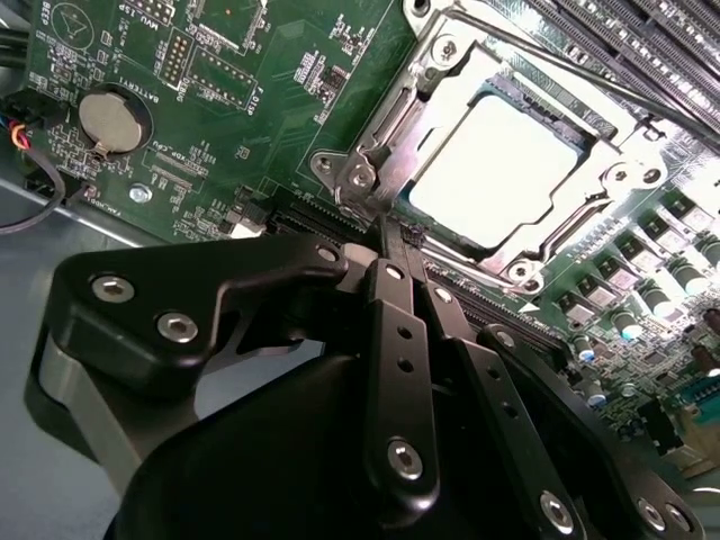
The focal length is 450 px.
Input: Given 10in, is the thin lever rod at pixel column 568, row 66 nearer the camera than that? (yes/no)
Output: yes
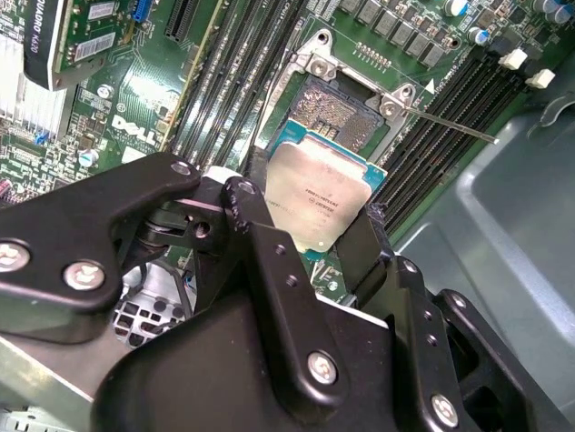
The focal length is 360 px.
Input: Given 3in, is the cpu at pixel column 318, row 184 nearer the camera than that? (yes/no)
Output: no
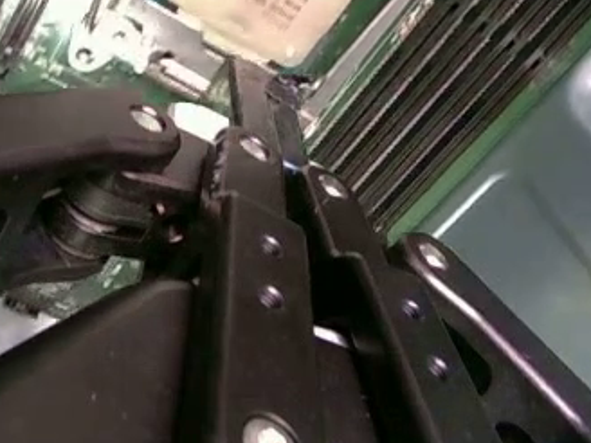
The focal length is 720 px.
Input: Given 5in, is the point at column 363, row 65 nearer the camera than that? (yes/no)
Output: no
